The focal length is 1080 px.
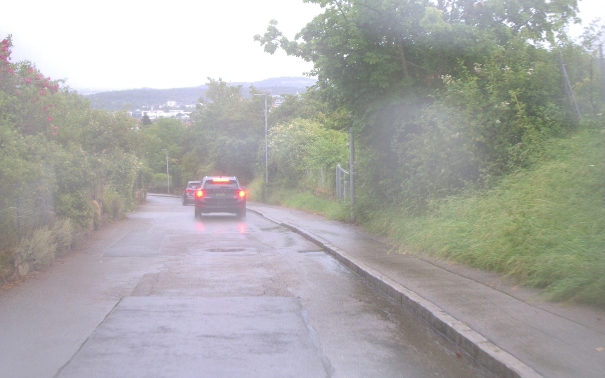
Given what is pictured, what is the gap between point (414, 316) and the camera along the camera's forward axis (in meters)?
11.1

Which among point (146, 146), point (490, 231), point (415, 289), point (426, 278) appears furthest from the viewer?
point (146, 146)

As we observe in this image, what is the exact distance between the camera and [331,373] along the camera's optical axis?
312 inches

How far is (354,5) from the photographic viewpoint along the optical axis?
81.3 ft

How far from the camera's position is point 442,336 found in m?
9.70

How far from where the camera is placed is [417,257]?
16.5m

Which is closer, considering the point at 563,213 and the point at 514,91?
the point at 563,213

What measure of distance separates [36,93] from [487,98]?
27.6 ft

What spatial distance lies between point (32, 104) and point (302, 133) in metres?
31.1

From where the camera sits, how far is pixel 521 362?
769 centimetres

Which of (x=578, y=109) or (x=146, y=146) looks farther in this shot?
(x=146, y=146)

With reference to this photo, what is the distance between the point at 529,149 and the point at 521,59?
2141 millimetres

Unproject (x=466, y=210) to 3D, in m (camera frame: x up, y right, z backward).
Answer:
(-0.41, 2.71, -17.61)

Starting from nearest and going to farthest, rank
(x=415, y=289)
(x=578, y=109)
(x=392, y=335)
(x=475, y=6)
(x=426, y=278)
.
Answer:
(x=392, y=335), (x=415, y=289), (x=426, y=278), (x=578, y=109), (x=475, y=6)

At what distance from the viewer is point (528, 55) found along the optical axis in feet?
68.4

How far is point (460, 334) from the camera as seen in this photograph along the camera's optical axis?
9288 mm

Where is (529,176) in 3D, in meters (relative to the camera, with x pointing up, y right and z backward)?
(0.12, 3.46, -16.32)

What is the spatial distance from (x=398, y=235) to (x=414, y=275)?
6.19m

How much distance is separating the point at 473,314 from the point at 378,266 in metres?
5.21

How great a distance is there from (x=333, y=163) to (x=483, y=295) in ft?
90.6

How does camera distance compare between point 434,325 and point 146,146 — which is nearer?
point 434,325

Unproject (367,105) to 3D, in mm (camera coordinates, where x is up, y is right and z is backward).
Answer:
(1815, 1523, -24643)

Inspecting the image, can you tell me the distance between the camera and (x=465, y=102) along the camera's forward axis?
66.6ft
